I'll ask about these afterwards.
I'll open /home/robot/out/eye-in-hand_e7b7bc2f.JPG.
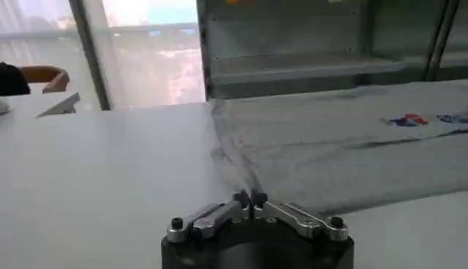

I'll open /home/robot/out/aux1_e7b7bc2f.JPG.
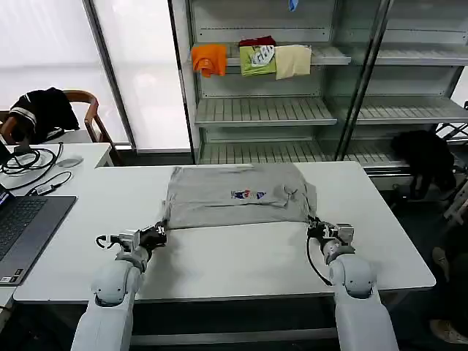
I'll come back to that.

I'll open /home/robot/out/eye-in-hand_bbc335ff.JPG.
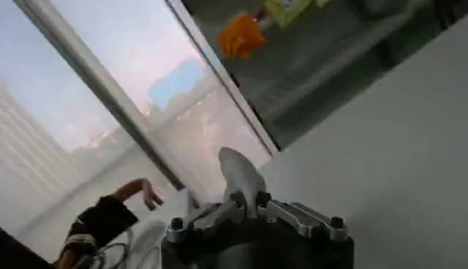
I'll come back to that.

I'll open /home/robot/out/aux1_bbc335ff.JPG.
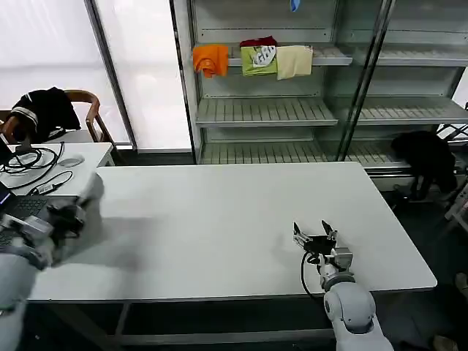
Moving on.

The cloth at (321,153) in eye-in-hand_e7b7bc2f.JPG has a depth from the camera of 0.30 m.
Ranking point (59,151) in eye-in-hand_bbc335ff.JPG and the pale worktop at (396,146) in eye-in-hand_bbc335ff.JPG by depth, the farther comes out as point (59,151) in eye-in-hand_bbc335ff.JPG.
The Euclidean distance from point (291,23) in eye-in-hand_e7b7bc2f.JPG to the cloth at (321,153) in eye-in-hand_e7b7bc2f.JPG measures 1.23 m.
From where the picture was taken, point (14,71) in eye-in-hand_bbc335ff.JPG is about 1.49 m away.
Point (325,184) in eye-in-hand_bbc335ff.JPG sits 0.44 m from the camera.
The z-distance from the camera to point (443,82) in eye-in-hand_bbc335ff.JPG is 0.47 m.
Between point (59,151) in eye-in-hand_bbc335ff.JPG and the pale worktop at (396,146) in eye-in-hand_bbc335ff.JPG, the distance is 1.95 m.
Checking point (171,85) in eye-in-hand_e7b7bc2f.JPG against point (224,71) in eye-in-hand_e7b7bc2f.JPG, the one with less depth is point (224,71) in eye-in-hand_e7b7bc2f.JPG.
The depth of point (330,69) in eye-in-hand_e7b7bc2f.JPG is 1.06 m.
